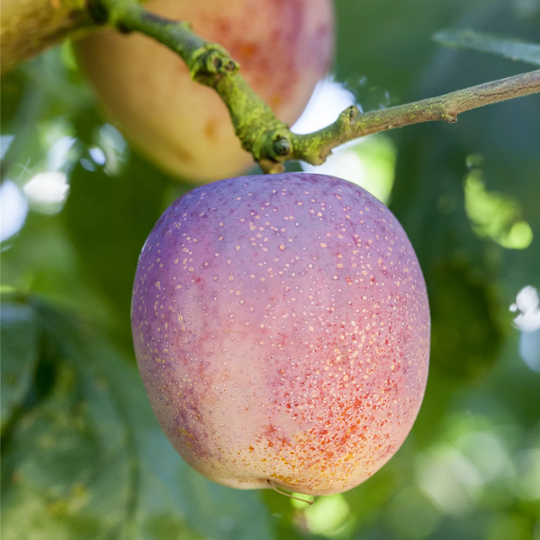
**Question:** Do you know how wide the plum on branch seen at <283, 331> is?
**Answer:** Around 43 millimetres

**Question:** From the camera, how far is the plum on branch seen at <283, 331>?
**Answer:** Around 139 millimetres

